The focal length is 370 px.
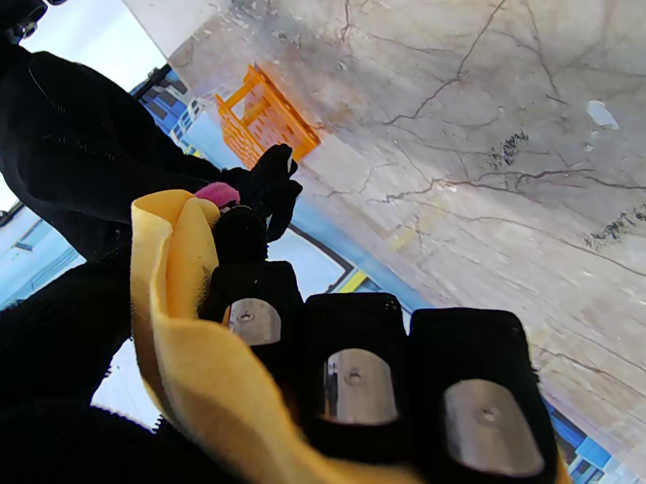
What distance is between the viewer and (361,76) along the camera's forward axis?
0.761 ft

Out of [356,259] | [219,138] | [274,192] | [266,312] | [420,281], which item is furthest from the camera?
[219,138]

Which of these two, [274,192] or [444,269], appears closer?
[274,192]

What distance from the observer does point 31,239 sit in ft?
2.975

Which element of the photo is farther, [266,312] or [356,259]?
[356,259]

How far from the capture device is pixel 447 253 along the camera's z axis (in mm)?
335

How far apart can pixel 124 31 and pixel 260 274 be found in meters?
1.202

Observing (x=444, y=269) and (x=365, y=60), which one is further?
(x=444, y=269)

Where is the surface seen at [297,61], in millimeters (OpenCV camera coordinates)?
(-21, -137, 285)

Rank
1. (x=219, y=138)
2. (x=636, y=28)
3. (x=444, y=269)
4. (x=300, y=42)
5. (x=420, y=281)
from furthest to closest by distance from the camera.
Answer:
(x=219, y=138) → (x=420, y=281) → (x=444, y=269) → (x=300, y=42) → (x=636, y=28)

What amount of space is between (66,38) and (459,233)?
1216mm

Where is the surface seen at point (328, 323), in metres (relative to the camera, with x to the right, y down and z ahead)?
(0.001, 0.016, 0.070)

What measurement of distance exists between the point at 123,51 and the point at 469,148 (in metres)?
1.098

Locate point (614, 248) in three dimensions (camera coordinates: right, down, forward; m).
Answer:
(0.128, 0.003, 0.177)

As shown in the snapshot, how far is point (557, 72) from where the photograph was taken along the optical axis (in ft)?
0.446

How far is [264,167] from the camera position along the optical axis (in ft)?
0.717

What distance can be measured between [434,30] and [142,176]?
0.437ft

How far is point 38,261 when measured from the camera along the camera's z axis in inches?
33.65

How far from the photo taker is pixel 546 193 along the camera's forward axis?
0.185m

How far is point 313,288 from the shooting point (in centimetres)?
58.2

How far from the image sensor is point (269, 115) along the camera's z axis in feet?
1.305

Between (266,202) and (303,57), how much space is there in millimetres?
139

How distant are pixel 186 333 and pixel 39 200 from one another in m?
0.109
